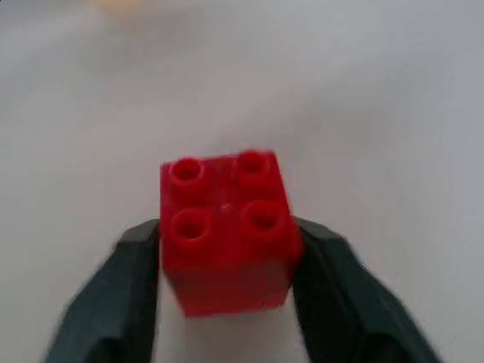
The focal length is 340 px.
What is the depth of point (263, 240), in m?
0.075
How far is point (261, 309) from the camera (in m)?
0.092
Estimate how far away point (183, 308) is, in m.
0.092
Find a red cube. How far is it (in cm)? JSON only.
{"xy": [232, 244], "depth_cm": 7.8}
